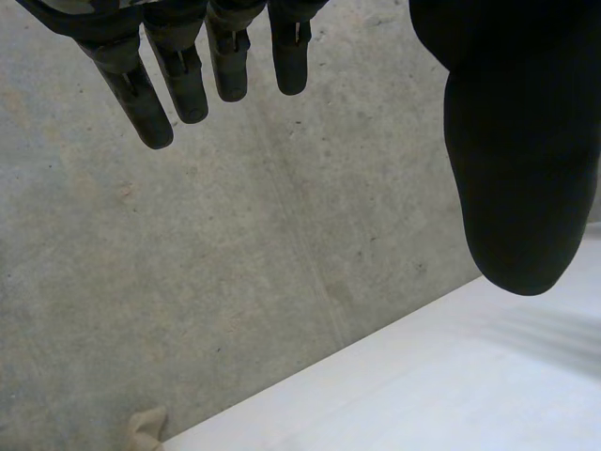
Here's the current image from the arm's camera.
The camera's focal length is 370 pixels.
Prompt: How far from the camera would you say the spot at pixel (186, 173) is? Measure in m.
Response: About 0.629 metres from the camera.

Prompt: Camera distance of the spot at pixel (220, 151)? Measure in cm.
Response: Approximately 64.6 centimetres.

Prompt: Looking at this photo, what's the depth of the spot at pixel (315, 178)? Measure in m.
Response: It's roughly 0.692 metres from the lens.

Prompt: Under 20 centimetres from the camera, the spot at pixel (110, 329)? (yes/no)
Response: no

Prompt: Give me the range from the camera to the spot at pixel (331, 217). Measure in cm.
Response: Somewhere near 69.9 centimetres.

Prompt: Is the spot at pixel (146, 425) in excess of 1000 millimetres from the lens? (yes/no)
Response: no

